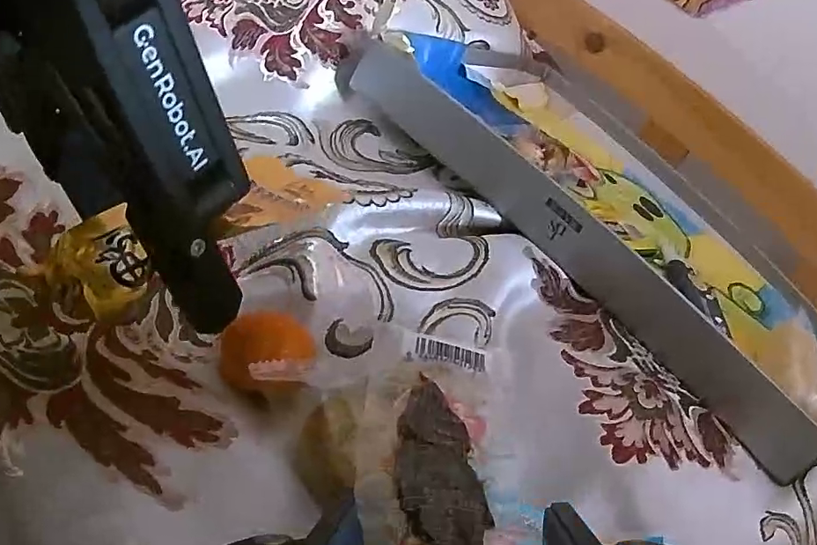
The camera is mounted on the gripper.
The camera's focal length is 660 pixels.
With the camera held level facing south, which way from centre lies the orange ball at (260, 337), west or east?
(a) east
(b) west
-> a
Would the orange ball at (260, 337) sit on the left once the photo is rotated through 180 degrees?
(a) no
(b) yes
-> a
